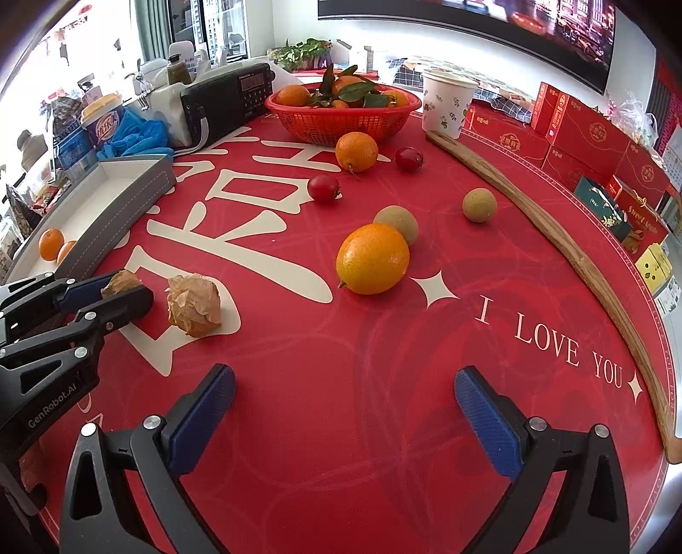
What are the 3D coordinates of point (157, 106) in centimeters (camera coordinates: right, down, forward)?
(-24.7, -24.6, 21.5)

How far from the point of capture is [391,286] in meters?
0.129

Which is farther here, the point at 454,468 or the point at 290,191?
the point at 290,191

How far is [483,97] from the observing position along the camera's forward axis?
36.41 inches

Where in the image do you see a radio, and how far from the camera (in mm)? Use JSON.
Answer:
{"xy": [230, 100], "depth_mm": 254}

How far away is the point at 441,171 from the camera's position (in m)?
0.218

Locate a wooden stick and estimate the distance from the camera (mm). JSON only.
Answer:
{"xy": [554, 239], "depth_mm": 162}

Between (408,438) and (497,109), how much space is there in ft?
4.967

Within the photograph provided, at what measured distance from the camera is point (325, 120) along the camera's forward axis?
20.0cm

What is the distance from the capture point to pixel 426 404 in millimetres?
106

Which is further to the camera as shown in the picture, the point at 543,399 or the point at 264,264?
the point at 264,264

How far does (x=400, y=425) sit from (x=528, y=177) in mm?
307

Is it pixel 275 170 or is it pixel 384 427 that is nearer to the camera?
pixel 384 427

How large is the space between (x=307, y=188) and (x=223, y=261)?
0.078 m

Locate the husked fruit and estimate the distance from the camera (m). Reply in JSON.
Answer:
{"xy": [122, 281], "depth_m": 0.115}

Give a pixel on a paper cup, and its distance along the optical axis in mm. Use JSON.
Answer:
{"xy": [448, 105], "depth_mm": 232}

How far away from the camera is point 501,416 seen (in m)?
0.068

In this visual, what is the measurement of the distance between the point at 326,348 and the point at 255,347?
3.5 centimetres

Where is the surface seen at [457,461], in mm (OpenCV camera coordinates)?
(50, 74, 90)

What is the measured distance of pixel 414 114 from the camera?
0.328m

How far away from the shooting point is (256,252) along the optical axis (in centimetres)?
15.7
